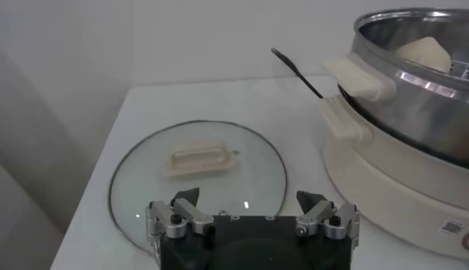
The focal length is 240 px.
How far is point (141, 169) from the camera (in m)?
0.395
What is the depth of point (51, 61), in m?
0.544
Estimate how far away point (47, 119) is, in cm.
62.7
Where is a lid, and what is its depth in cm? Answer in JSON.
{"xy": [212, 155], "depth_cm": 36.0}
